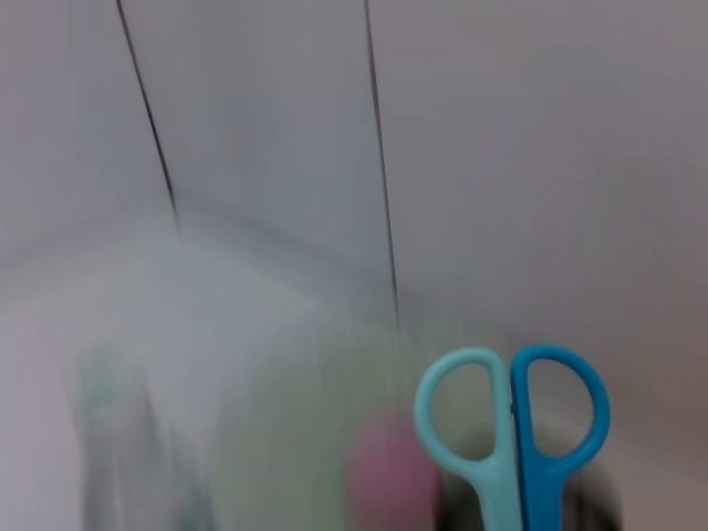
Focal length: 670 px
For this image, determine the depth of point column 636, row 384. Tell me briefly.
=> It's about 504 mm away.
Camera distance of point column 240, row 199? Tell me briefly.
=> About 785 mm from the camera.
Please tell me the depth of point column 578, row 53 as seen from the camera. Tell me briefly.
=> 423 mm or so.
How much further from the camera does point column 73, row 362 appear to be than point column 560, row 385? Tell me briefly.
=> It's 97 mm deeper.
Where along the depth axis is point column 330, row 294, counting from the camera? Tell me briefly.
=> Maybe 656 mm.
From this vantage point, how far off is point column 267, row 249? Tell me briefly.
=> Around 746 mm.
